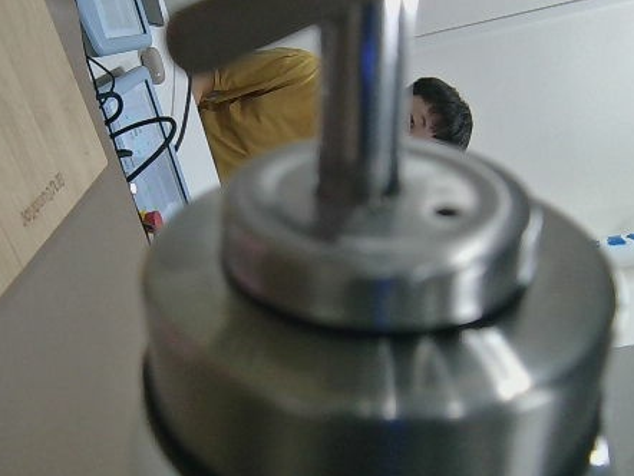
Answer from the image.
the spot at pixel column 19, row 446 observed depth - 0.395m
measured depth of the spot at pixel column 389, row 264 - 0.131m
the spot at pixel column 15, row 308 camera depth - 0.416m
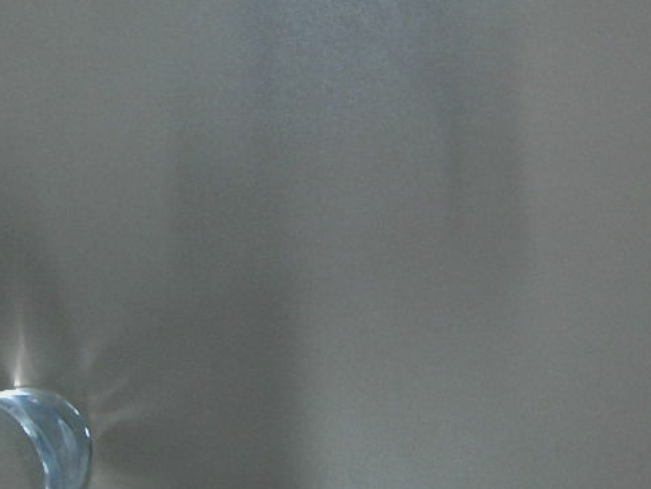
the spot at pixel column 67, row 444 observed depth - 0.278m
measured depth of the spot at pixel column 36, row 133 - 0.300m
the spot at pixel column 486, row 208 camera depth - 0.294m
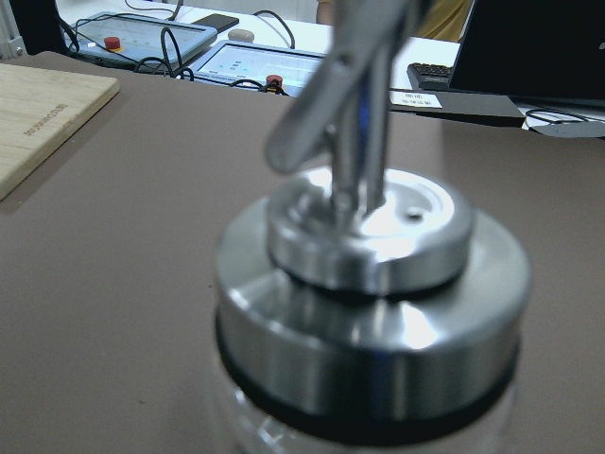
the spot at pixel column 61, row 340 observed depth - 0.284m
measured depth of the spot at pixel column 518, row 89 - 0.582m
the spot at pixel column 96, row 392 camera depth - 0.259m
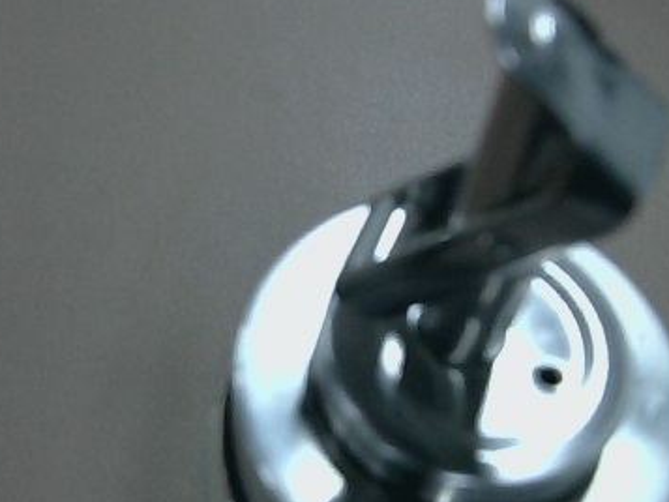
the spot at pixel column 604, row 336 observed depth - 0.094m
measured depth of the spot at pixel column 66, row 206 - 0.300m
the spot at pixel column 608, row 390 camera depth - 0.091m
